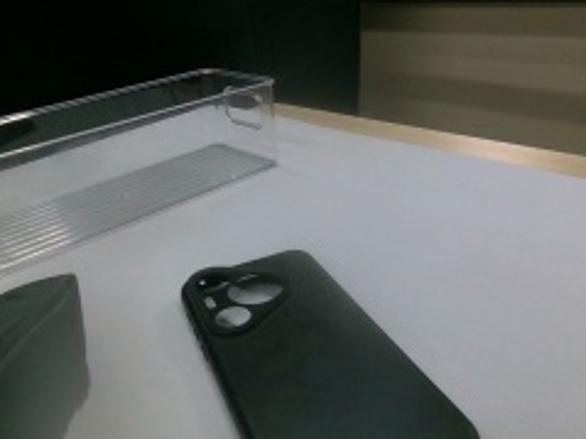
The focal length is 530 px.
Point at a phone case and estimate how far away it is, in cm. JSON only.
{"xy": [327, 398], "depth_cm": 20.8}
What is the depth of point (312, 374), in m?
0.221
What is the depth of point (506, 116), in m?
1.535
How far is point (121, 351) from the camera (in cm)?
26.1
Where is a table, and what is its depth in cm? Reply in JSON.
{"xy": [535, 258], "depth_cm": 30.0}
